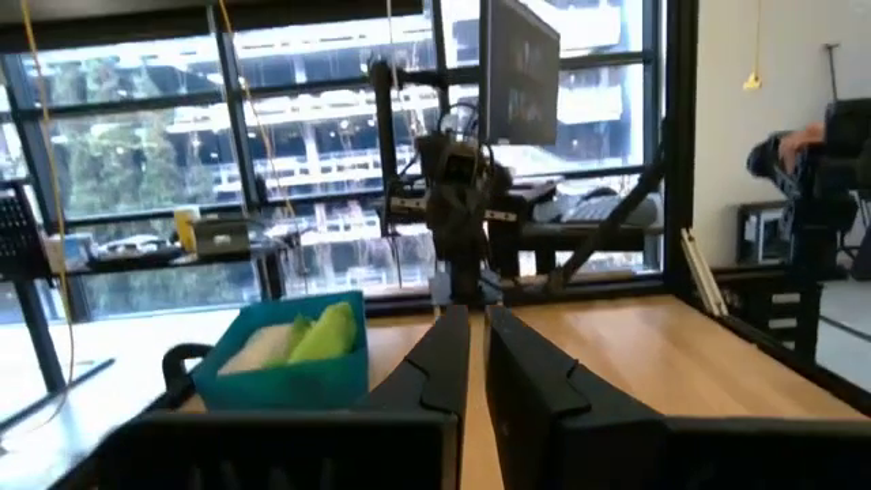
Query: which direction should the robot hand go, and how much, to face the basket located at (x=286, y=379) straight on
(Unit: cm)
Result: 17.6 left and 23.6 down
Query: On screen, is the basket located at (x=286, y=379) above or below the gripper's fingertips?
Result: below
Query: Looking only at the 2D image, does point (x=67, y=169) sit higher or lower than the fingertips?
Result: higher
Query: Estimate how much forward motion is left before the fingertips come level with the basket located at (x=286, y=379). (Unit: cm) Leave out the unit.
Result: 29.9
